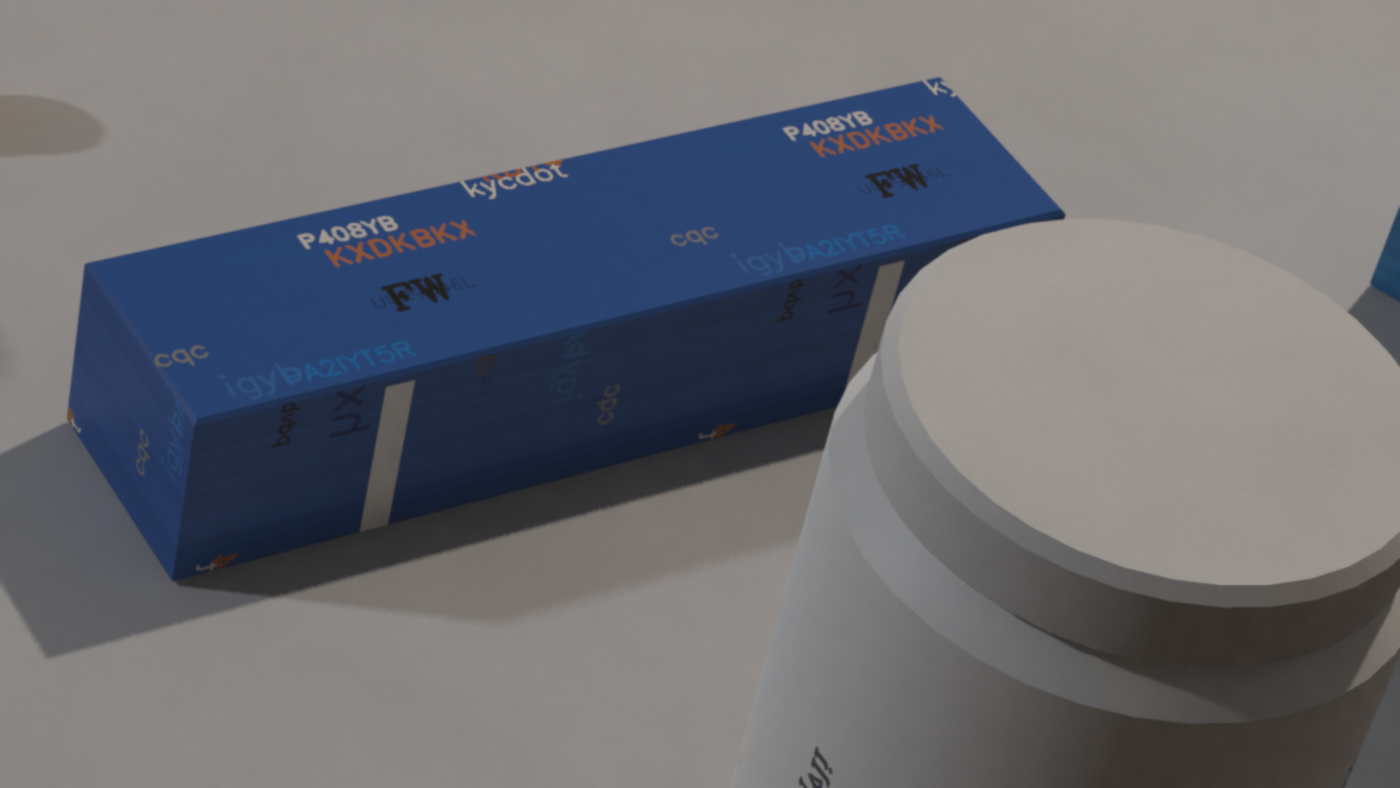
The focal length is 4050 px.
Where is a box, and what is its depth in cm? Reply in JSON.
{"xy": [519, 321], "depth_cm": 70.6}
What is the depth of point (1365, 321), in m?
0.81
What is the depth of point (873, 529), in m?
0.54
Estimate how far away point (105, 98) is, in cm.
79.3
